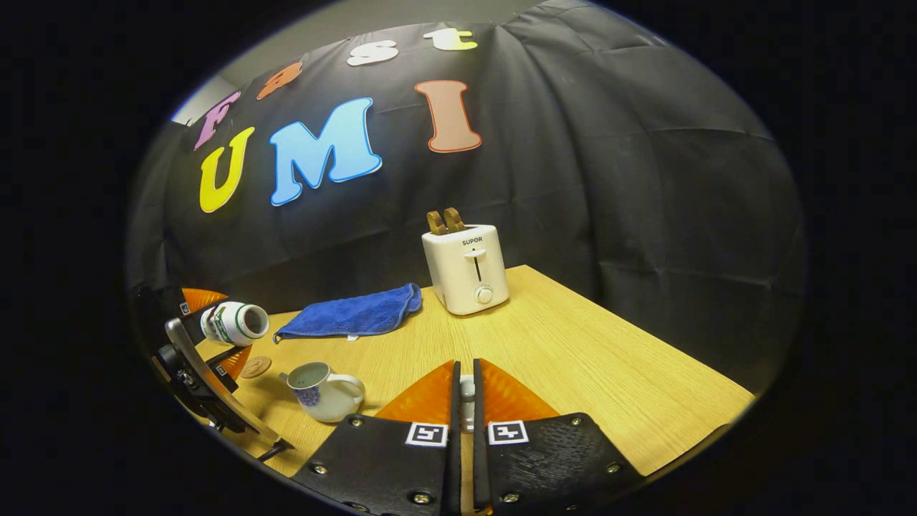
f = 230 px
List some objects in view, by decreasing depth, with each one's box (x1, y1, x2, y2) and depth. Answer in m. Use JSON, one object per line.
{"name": "colorful letter cutout", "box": [415, 80, 481, 153], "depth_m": 0.592}
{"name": "colorful letter cutout", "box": [269, 97, 382, 206], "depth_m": 0.512}
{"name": "blue cloth", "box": [273, 282, 422, 343], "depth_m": 0.437}
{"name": "white toaster", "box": [422, 224, 509, 315], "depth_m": 0.397}
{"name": "white mug", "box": [280, 362, 365, 423], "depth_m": 0.165}

